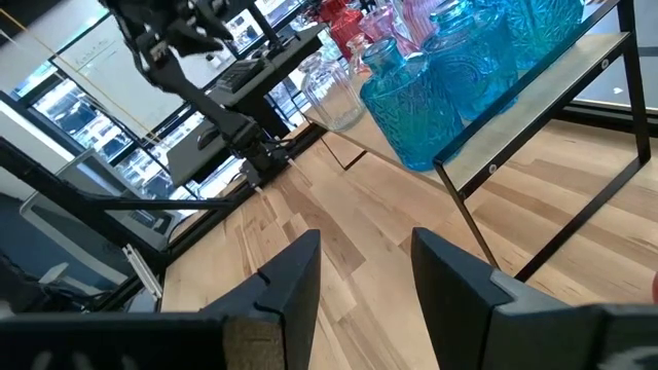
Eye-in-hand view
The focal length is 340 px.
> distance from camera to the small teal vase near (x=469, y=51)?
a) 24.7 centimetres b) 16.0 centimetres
a
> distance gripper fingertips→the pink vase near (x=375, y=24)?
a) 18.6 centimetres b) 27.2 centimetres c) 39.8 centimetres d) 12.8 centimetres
b
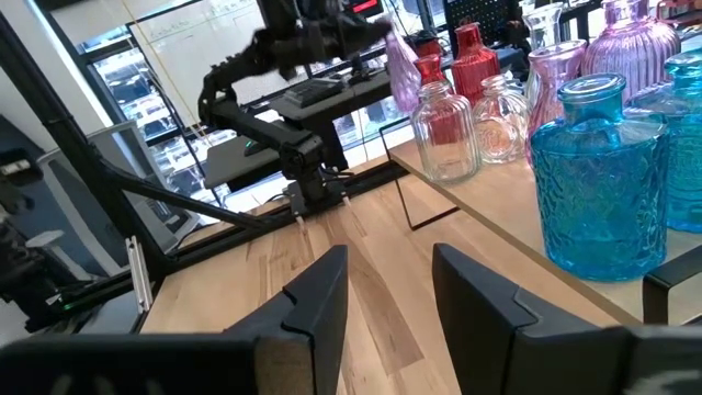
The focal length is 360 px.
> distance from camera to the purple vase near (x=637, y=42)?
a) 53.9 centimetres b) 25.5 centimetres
b
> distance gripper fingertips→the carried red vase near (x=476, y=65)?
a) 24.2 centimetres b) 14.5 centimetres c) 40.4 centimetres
c
